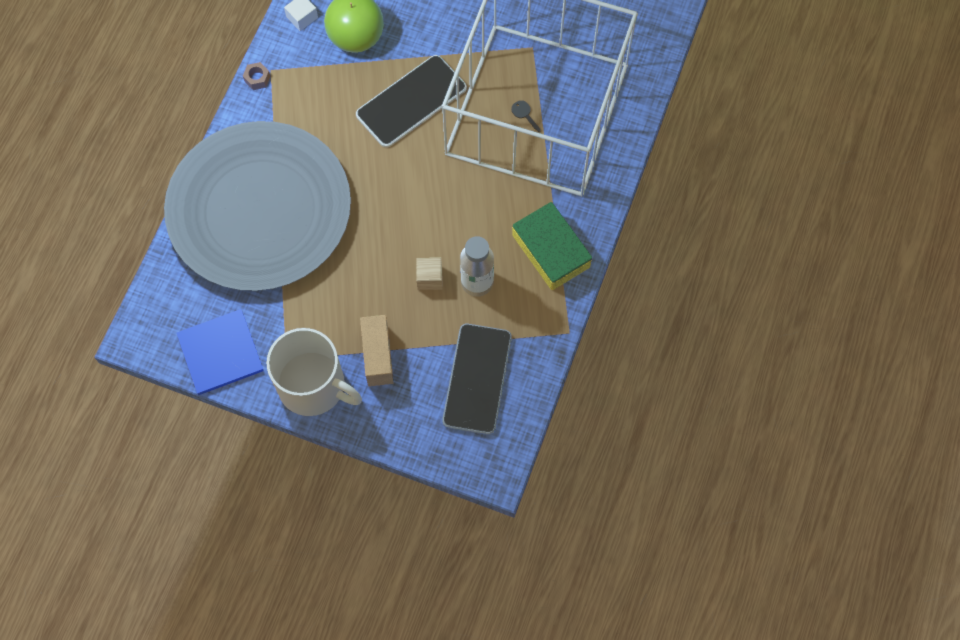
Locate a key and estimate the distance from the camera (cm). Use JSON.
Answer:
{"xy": [524, 112], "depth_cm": 191.6}

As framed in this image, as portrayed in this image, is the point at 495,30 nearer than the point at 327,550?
Yes

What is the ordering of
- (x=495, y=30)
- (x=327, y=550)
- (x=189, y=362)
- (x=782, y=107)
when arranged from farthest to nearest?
(x=782, y=107)
(x=327, y=550)
(x=495, y=30)
(x=189, y=362)

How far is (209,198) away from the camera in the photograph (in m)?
1.87

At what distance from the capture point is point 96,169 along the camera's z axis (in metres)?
2.61

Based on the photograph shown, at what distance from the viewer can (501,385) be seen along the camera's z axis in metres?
1.77

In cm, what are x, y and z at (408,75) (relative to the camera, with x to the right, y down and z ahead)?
(-10.0, -34.2, 193.0)

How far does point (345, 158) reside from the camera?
6.217 feet

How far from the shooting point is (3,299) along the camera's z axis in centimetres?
251.6

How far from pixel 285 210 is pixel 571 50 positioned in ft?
1.52

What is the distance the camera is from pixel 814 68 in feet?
8.79

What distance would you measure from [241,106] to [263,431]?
709mm

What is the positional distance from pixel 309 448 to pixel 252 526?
0.544ft

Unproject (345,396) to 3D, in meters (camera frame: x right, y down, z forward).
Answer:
(-0.171, 0.097, 1.750)

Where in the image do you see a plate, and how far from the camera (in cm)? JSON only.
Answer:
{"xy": [257, 205], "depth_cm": 186.6}

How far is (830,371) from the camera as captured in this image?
8.093 feet

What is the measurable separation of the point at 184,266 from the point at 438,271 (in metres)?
0.34

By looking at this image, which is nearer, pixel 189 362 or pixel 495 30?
pixel 189 362

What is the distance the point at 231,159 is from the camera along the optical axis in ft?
6.19
